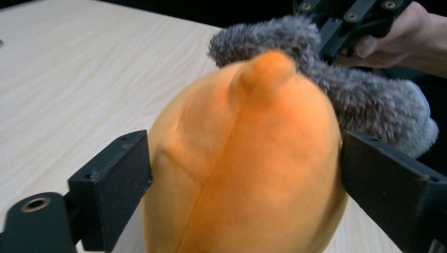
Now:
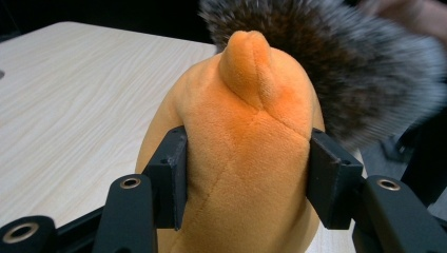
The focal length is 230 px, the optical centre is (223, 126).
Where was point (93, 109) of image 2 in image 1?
[98, 83]
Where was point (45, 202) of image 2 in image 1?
[50, 173]
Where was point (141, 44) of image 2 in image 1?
[147, 23]
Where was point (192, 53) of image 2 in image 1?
[200, 34]
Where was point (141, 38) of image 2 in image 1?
[147, 16]
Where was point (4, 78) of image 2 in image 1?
[4, 47]
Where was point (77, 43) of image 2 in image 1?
[80, 17]
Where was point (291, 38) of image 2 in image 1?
moved
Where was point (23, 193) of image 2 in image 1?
[26, 162]
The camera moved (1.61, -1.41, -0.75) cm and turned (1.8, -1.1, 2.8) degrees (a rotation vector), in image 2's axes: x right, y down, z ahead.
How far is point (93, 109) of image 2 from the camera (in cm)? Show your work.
In image 1: (98, 83)
Lens distortion: small
With the camera's turn undone = (98, 83) rotated by (-1.8, 1.1, -2.8) degrees = (103, 97)
Disparity in y = 97 - 109 = -12 px
Pixels from centre = 97 - 126 = -29 px
Depth = (focal length * move down - pixels from centre * move ahead) / disparity = (230 * (-1.41) - (-29) * (-0.75)) / (-12) = (-324.3 - 21.75) / (-12) = -346.05 / (-12) = 28.8 cm
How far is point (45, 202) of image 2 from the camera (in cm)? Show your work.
In image 1: (50, 173)
Lens distortion: small
With the camera's turn undone = (50, 173) rotated by (-1.8, 1.1, -2.8) degrees = (58, 188)
Disparity in y = 188 - 202 = -14 px
Pixels from centre = 188 - 126 = 62 px
Depth = (focal length * move down - pixels from centre * move ahead) / disparity = (230 * (-1.41) - 62 * (-0.75)) / (-14) = (-324.3 - (-46.5)) / (-14) = -277.8 / (-14) = 19.8 cm
